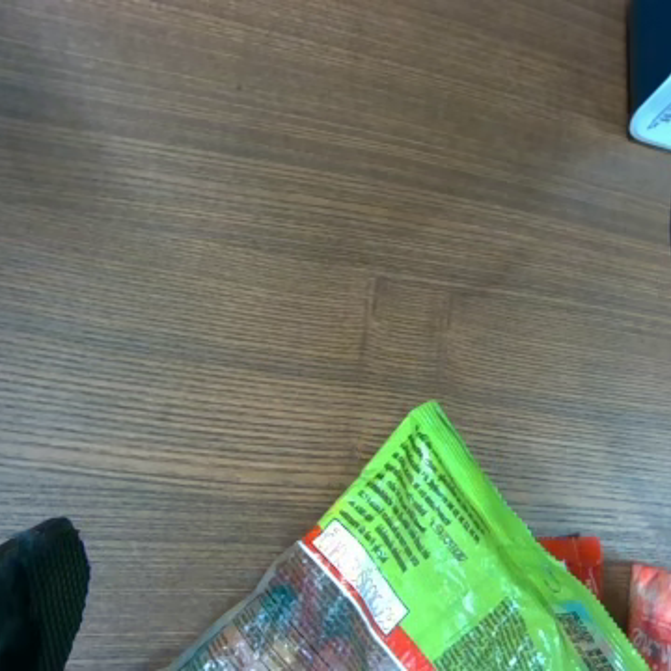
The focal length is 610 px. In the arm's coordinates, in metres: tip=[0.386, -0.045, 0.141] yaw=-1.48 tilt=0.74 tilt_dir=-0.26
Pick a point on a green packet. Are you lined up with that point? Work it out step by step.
Green packet: at (418, 586)
Spot straight below the gripper: (270, 508)
Error right in the picture ≈ 0.054 m
Error up in the picture ≈ -0.028 m
Picture right, in the arm's axes = (cos(yaw), sin(yaw)) = (cos(-1.48), sin(-1.48)) = (0.091, -0.996)
Picture up, in the arm's axes = (-sin(yaw), cos(yaw)) = (0.996, 0.091)
Move = error right · picture right + error up · picture up = 0.054 · (0.091, -0.996) + (-0.028) · (0.996, 0.091) = (-0.023, -0.056) m
Target = tip + move = (0.386, -0.045) + (-0.023, -0.056) = (0.363, -0.101) m
Length of the move = √((-0.023)² + (-0.056)²) = 0.061 m
Lined up (within 0.02 m)? 0.061 ≥ 0.02, so no
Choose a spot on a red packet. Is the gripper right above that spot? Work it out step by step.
Red packet: at (658, 616)
Spot straight below the gripper: (270, 508)
Error right in the picture ≈ 0.166 m
Error up in the picture ≈ -0.045 m
Picture right, in the arm's axes = (cos(yaw), sin(yaw)) = (cos(-1.48), sin(-1.48)) = (0.091, -0.996)
Picture up, in the arm's axes = (-sin(yaw), cos(yaw)) = (0.996, 0.091)
Move = error right · picture right + error up · picture up = 0.166 · (0.091, -0.996) + (-0.045) · (0.996, 0.091) = (-0.030, -0.169) m
Target = tip + move = (0.386, -0.045) + (-0.030, -0.169) = (0.356, -0.214) m
Length of the move = √((-0.030)² + (-0.169)²) = 0.172 m
Lined up (within 0.02 m)? 0.172 ≥ 0.02, so no
